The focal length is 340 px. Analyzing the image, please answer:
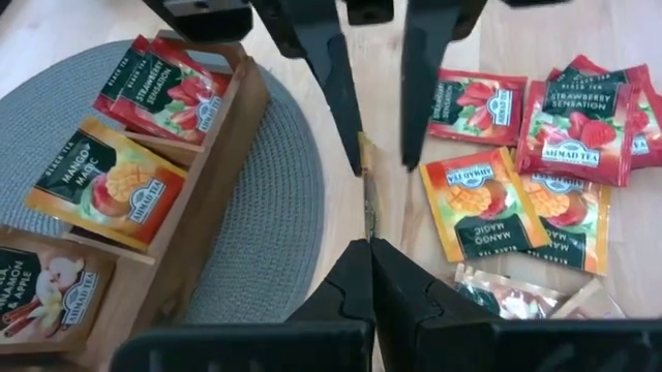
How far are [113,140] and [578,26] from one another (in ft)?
1.229

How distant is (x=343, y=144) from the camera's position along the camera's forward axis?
11.9cm

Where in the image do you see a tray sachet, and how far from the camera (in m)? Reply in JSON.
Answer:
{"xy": [109, 196], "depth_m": 0.223}

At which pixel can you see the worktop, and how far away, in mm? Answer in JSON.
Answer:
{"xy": [331, 177], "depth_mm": 255}

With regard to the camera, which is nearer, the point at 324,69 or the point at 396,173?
the point at 324,69

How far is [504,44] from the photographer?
28.2cm

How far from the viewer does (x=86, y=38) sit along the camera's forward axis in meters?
0.351

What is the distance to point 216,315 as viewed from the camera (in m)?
0.226

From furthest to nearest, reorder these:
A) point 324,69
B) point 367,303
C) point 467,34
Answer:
point 467,34 > point 324,69 > point 367,303

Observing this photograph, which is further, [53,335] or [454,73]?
[454,73]

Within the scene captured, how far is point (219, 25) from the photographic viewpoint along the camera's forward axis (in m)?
0.166

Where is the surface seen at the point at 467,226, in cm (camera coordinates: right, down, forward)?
(8.9, 2.4, 22.3)

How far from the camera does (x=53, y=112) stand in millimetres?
316

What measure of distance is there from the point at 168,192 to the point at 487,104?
24.9cm

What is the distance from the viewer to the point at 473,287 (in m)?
0.201

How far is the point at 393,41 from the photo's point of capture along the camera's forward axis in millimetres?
298

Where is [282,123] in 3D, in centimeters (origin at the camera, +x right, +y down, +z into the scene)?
(-4.2, -5.6, 27.8)

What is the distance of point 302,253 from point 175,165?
0.375 feet

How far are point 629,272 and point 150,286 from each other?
0.289m

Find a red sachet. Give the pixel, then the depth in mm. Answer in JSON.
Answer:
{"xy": [579, 118], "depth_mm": 229}

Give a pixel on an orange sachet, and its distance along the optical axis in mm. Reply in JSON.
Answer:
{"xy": [478, 202], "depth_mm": 228}
